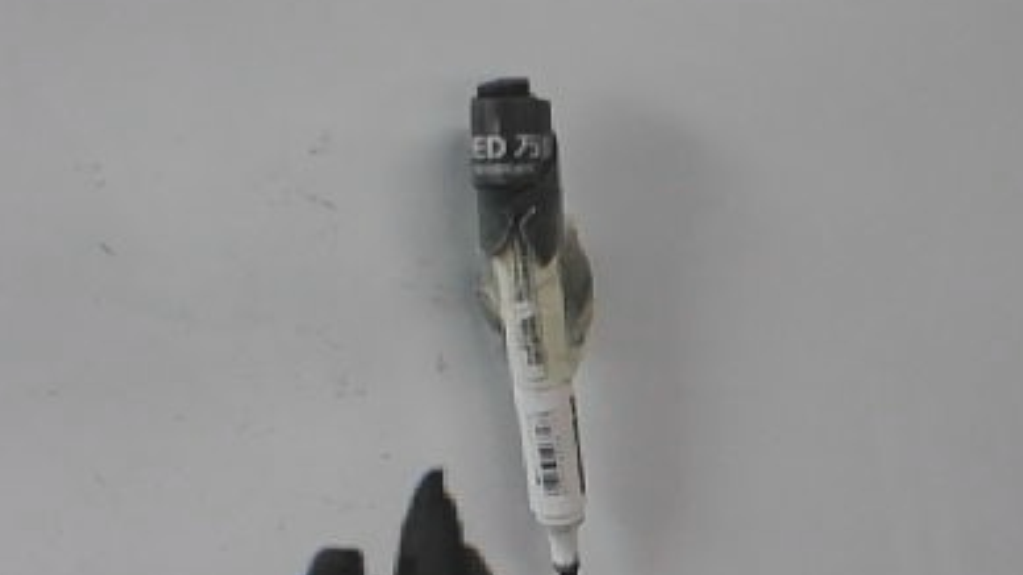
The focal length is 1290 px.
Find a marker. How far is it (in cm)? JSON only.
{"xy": [539, 286], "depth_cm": 31.0}
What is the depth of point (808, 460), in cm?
34.7
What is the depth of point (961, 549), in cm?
35.3
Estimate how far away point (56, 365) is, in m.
0.345
